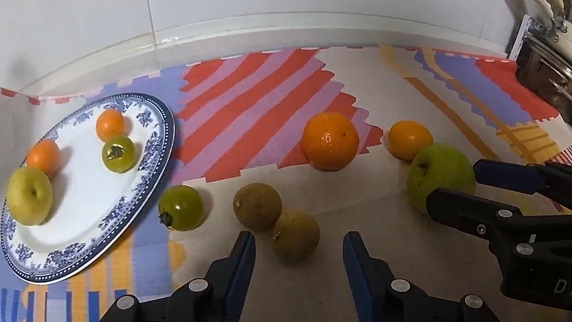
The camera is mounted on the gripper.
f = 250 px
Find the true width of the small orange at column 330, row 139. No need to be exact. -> Approximately 4 centimeters
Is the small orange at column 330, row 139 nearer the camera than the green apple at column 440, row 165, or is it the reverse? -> The green apple
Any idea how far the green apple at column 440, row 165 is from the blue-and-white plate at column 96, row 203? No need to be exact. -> Approximately 24 centimeters
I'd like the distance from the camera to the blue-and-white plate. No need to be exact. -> Approximately 15 centimeters
